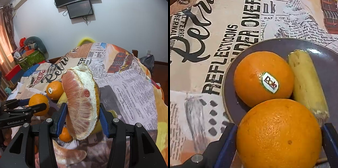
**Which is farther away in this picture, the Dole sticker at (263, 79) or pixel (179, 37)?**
pixel (179, 37)

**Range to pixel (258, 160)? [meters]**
0.092

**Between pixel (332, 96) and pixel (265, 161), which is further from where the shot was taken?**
pixel (332, 96)

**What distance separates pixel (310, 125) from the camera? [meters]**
0.101

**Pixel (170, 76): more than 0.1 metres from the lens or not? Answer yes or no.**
Yes.

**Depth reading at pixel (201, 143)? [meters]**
0.160

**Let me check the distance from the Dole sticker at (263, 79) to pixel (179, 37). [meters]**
0.240

